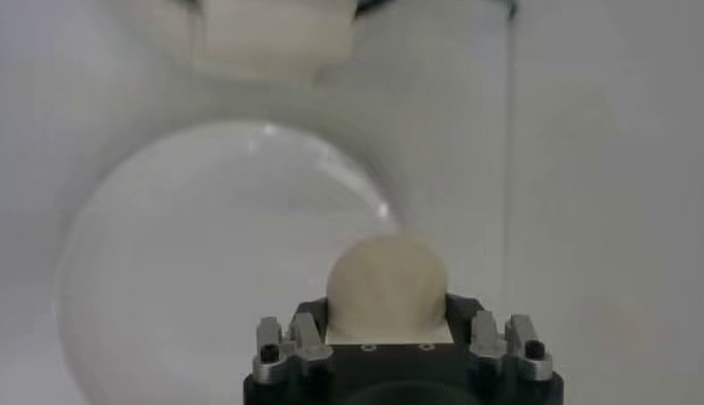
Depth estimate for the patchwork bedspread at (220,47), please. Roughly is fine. no patchwork bedspread in view
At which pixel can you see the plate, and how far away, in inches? (197,275), 15 inches
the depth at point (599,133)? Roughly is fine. about 23 inches
